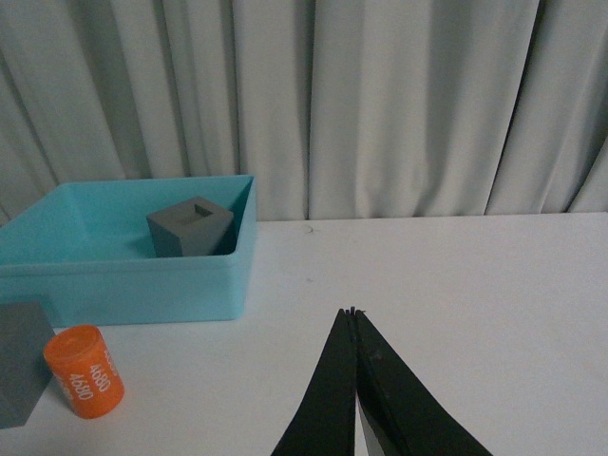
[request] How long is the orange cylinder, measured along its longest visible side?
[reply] Roughly 3.6 inches.
